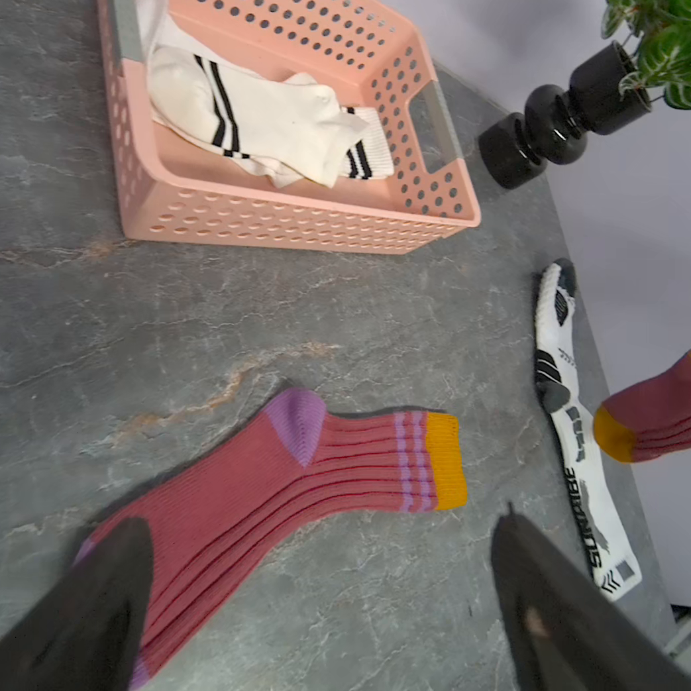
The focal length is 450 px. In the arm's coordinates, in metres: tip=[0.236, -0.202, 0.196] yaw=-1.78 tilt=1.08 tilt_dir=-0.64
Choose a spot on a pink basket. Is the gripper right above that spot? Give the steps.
Pink basket: at (262, 4)
Going straight down, the gripper lands at: (90, 535)
Gap right in the picture ~ 0.045 m
Gap up in the picture ~ 0.374 m
Picture right, in the arm's axes = (cos(yaw), sin(yaw)) = (cos(-1.78), sin(-1.78)) = (-0.208, -0.978)
Picture up, in the arm's axes = (-sin(yaw), cos(yaw)) = (0.978, -0.208)
Move = gap right * picture right + gap up * picture up = 0.045 * (-0.208, -0.978) + 0.374 * (0.978, -0.208) = (0.356, -0.122) m
New position = tip + move = (0.236, -0.202) + (0.356, -0.122) = (0.592, -0.324) m
Length of the move = sqrt(0.356**2 + (-0.122)**2) = 0.376 m
Lined up (within 0.02 m)? 0.376 >= 0.02, so no
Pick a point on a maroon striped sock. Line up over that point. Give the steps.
Maroon striped sock: at (310, 465)
Going straight down, the gripper lands at: (90, 535)
Gap right in the picture ~ 0.128 m
Gap up in the picture ~ 0.038 m
Picture right, in the arm's axes = (cos(yaw), sin(yaw)) = (cos(-1.78), sin(-1.78)) = (-0.208, -0.978)
Picture up, in the arm's axes = (-sin(yaw), cos(yaw)) = (0.978, -0.208)
Move = gap right * picture right + gap up * picture up = 0.128 * (-0.208, -0.978) + 0.038 * (0.978, -0.208) = (0.011, -0.133) m
New position = tip + move = (0.236, -0.202) + (0.011, -0.133) = (0.247, -0.335) m
Length of the move = sqrt(0.011**2 + (-0.133)**2) = 0.133 m
Lined up to begin with (within 0.02 m)? 0.133 >= 0.02, so no
